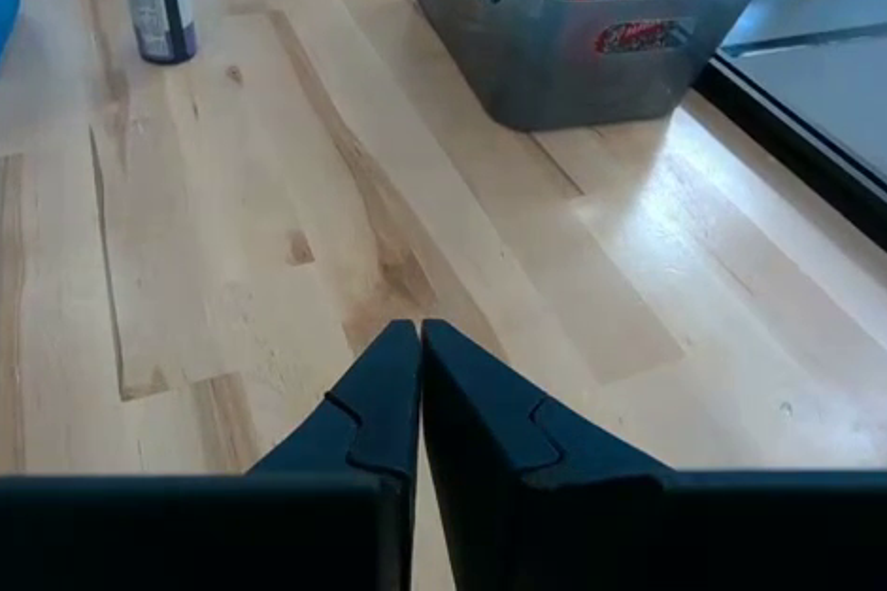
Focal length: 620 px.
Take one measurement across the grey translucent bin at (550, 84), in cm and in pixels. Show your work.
Real size ≈ 18.2 cm
Opposite edges: (428, 20), (732, 23)
Apparent size = √((732 − 428)² + (23 − 20)²) = 304 px
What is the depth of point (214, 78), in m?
0.36
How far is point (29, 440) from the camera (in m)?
0.21
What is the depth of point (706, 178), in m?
0.33
